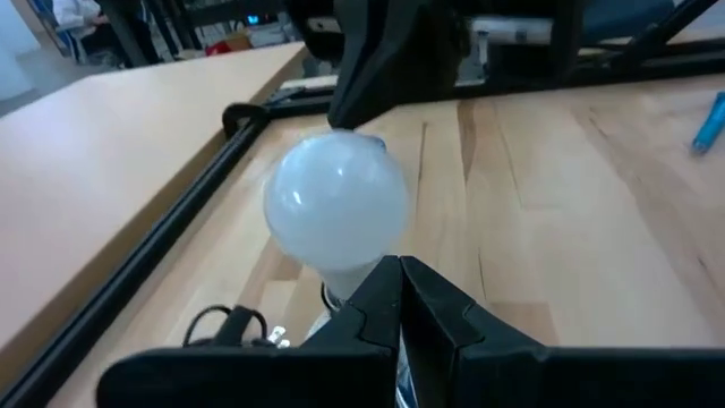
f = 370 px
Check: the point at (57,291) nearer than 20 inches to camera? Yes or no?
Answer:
Yes.
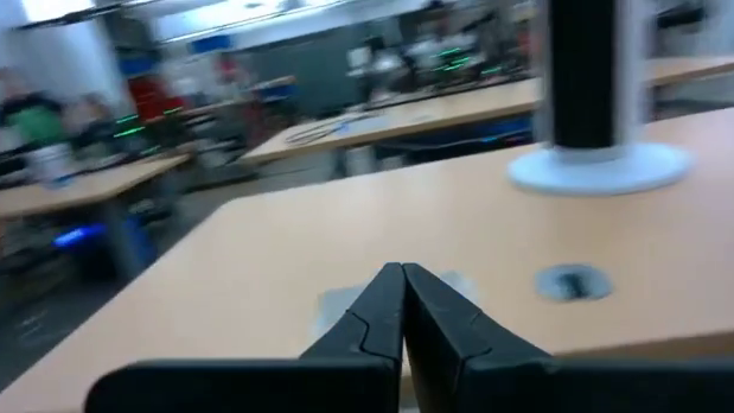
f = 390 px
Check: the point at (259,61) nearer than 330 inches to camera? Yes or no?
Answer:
Yes.
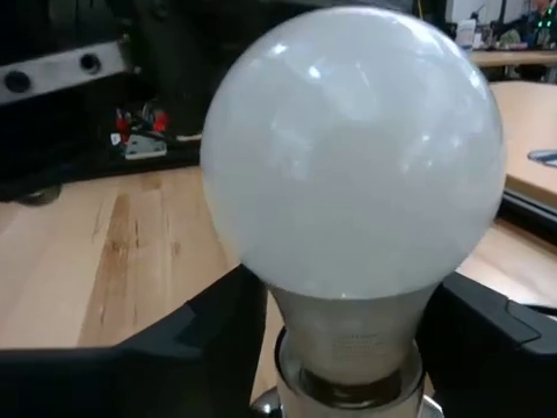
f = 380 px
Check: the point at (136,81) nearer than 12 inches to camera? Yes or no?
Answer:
Yes.
